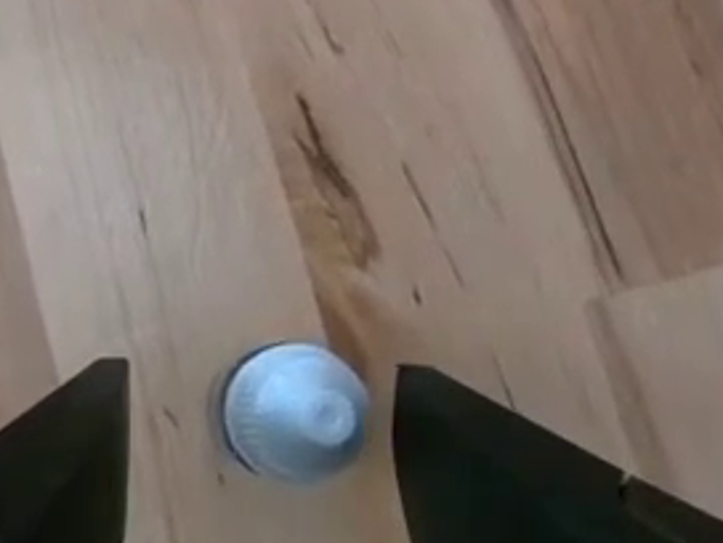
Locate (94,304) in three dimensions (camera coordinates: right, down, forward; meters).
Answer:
(-0.043, 0.005, 0.135)

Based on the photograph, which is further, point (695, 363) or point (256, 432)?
point (695, 363)

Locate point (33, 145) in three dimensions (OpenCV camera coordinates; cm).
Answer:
(-5.5, -2.1, 13.6)

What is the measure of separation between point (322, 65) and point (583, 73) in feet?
0.153

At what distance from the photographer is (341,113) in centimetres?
15.0

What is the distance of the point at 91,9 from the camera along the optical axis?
142mm

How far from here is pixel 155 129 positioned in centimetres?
14.2

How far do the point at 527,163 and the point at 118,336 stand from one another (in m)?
0.076

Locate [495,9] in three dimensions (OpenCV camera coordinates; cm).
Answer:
(2.3, -4.7, 16.0)

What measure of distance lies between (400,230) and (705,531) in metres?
0.084

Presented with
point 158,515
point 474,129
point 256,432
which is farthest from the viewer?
point 474,129

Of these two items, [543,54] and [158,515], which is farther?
[543,54]

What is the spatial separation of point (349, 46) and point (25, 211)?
0.206ft

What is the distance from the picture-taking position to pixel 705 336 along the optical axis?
16.0cm

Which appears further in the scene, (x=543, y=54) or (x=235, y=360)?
(x=543, y=54)

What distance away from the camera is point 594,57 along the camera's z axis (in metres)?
0.163

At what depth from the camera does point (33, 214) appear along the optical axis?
0.135 m

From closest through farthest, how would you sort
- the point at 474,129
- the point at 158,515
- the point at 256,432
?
1. the point at 256,432
2. the point at 158,515
3. the point at 474,129

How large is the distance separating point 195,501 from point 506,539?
0.067 meters

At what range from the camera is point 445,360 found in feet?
0.486

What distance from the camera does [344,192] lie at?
0.148 metres

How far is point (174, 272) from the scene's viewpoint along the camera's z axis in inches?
5.48

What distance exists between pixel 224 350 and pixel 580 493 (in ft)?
0.244
